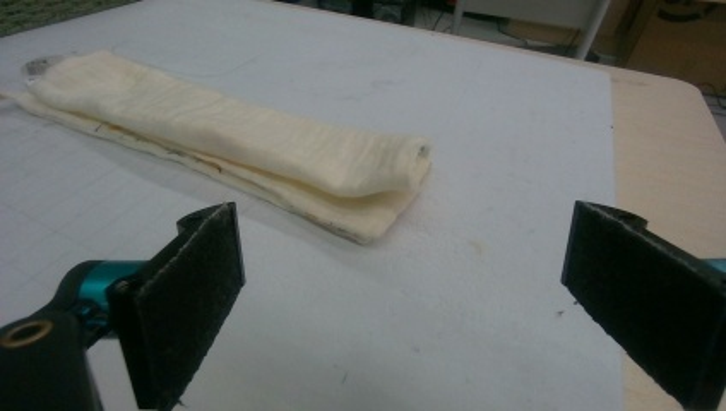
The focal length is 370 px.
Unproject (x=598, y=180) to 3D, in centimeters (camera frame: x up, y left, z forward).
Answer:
(1.6, -15.9, 25.0)

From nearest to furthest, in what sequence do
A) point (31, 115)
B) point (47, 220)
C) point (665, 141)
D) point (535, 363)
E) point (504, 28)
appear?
point (535, 363)
point (47, 220)
point (31, 115)
point (665, 141)
point (504, 28)

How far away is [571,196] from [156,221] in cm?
25.0

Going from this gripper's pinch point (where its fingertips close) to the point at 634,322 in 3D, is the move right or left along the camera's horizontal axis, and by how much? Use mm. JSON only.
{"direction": "right", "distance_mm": 49}

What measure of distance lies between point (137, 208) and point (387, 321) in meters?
0.156

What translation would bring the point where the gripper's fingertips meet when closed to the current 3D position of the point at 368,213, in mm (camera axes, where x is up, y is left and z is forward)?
(2, 5, 90)

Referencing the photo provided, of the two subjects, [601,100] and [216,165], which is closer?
[216,165]

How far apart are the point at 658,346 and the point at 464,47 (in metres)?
0.408

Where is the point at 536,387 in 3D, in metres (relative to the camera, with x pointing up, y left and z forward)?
(-0.074, -0.070, 0.150)

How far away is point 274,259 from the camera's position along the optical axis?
0.191 m

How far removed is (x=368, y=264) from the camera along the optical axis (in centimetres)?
19.1

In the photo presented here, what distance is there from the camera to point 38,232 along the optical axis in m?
0.197

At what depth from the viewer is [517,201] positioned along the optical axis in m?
0.231

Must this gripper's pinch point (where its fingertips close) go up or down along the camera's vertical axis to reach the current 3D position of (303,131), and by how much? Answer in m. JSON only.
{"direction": "up", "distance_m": 0.054}

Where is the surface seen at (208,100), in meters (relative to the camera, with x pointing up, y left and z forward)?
(0.075, 0.111, 0.266)

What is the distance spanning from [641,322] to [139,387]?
0.098m

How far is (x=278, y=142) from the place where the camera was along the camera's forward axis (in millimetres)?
224

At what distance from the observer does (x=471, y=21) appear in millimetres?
2617

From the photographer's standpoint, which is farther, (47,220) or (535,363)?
(47,220)

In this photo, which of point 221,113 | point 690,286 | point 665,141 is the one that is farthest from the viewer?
point 665,141

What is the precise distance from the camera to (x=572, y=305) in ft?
0.585

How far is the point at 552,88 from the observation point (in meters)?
0.353

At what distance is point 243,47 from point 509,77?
27.6 cm

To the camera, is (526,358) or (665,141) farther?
(665,141)

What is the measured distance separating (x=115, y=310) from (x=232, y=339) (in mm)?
105

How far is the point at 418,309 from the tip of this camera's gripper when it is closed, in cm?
7.6

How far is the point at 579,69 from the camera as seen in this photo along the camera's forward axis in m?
0.388
